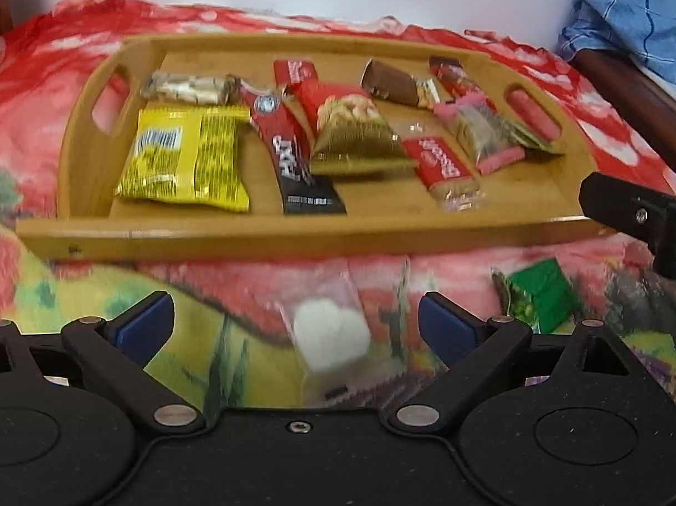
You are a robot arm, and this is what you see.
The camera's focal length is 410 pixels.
Query: How much is the width of the white sweet?
Result: Maybe 3.2 centimetres.
Query: Estimate depth: the white sweet.
Result: It's roughly 16.6 centimetres from the lens.
Query: Estimate the distance that separates the wooden tray seen at (155, 233) and the yellow packet seen at (183, 157).
Result: Best guess: 5.9 centimetres.
Query: Which is nearer to us in this shot, the yellow packet or the wooden tray seen at (155, 233)?
Result: That would be the wooden tray.
